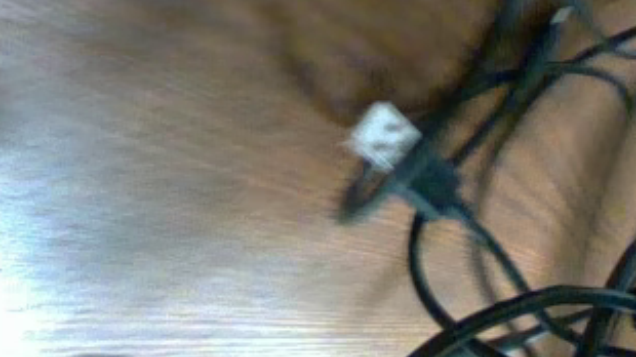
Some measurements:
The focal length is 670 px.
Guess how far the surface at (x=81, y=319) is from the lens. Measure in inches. It's 5.5 in away.
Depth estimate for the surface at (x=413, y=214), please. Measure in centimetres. Somewhere near 20.5 cm.
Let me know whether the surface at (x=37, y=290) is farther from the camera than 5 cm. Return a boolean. true
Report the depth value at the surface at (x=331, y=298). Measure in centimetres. I'd say 20.4 cm.
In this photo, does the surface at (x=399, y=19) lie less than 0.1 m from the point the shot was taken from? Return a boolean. false
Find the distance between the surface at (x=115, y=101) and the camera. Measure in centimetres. Approximately 11.2 cm.
